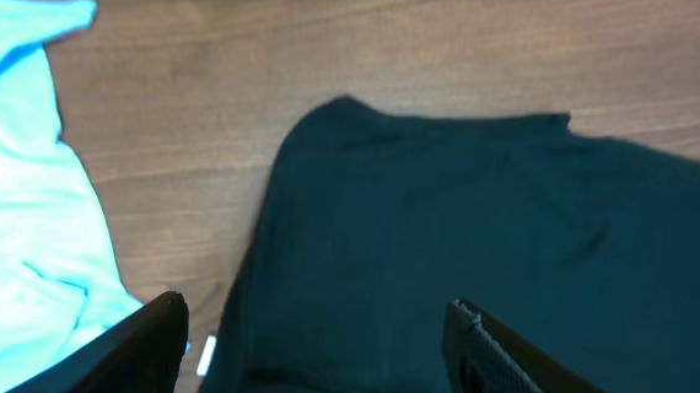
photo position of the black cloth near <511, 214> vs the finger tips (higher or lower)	higher
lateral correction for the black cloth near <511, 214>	right
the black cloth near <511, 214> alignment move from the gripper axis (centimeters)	right 15.6; down 9.9
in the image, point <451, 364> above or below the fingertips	below
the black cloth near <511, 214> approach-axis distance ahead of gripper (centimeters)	20.3
